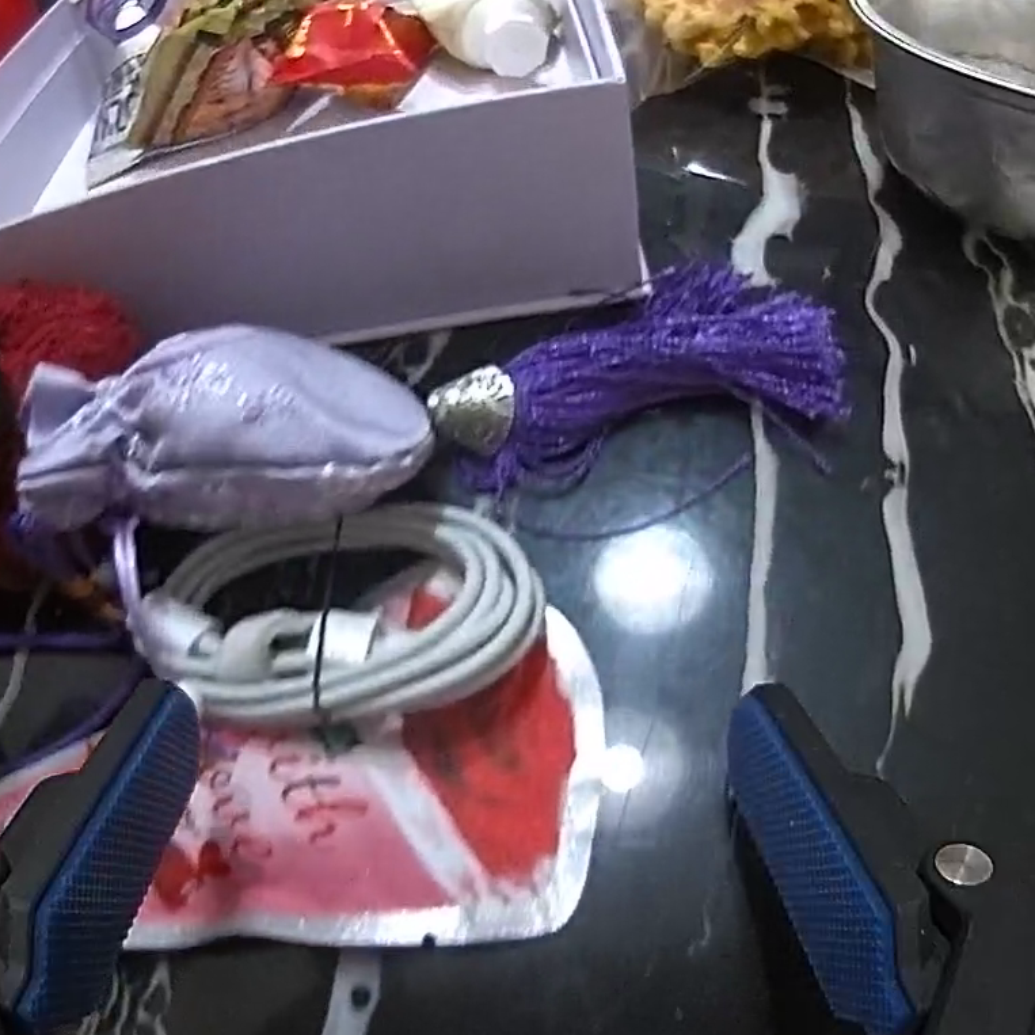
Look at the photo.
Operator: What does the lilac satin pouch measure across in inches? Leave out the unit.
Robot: 1.4
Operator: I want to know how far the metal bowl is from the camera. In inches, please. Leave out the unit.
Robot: 5.5
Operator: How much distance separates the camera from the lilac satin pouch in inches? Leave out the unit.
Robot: 5.1
